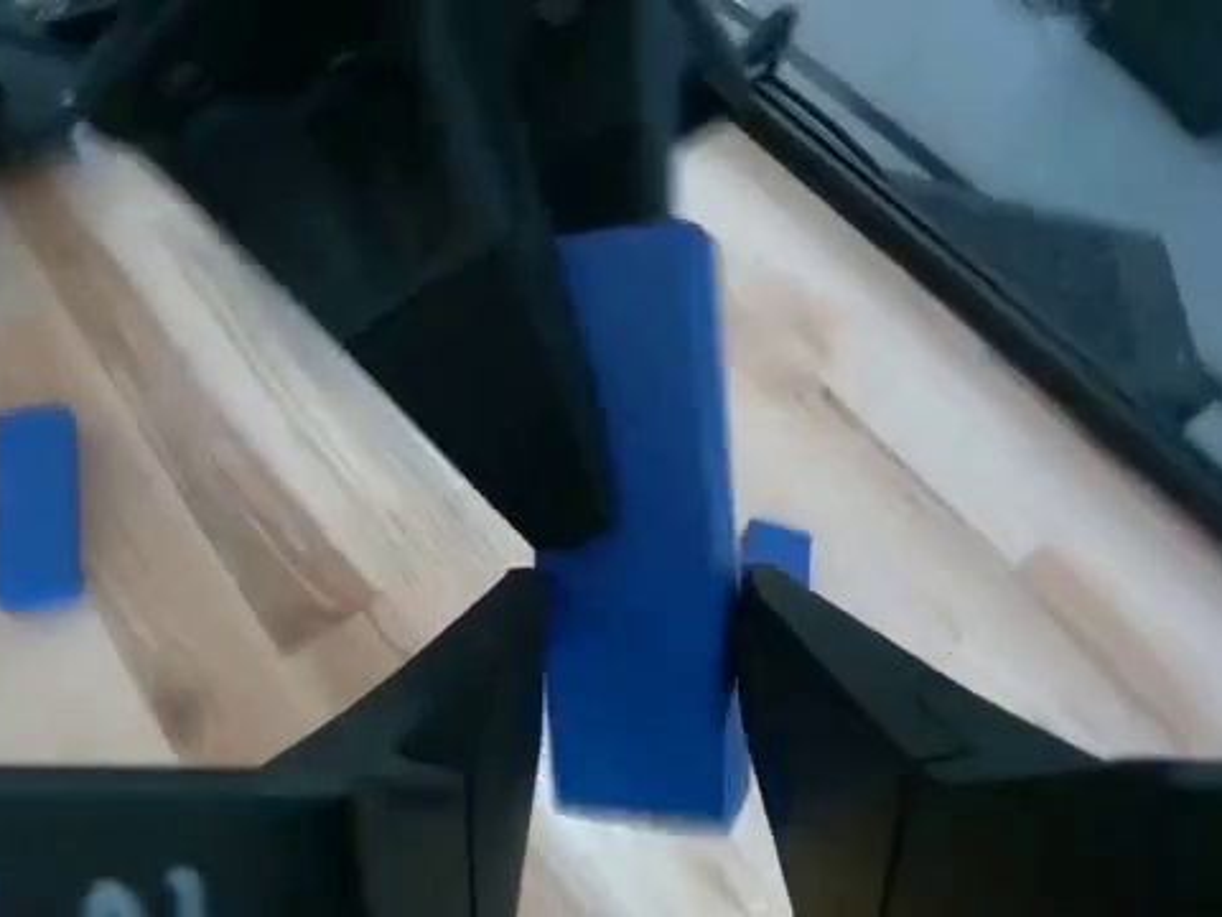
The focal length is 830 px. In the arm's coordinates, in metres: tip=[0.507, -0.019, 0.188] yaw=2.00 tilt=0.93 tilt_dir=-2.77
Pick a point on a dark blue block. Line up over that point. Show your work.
Dark blue block: pixel (31, 462)
Where the gripper would land: (633, 604)
Gap right in the picture ~ -0.184 m
Gap up in the picture ~ 0.113 m
Picture right, in the arm's axes = (cos(yaw), sin(yaw)) = (cos(2.00), sin(2.00)) = (-0.416, 0.909)
Picture up, in the arm's axes = (-sin(yaw), cos(yaw)) = (-0.909, -0.416)
Move = gap right * picture right + gap up * picture up = -0.184 * (-0.416, 0.909) + 0.113 * (-0.909, -0.416) = (-0.026, -0.214) m
New position = tip + move = (0.507, -0.019) + (-0.026, -0.214) = (0.481, -0.233) m
Length of the move = sqrt((-0.026)**2 + (-0.214)**2) = 0.216 m
Lined up to begin with (within 0.02 m)? 0.216 >= 0.02, so no
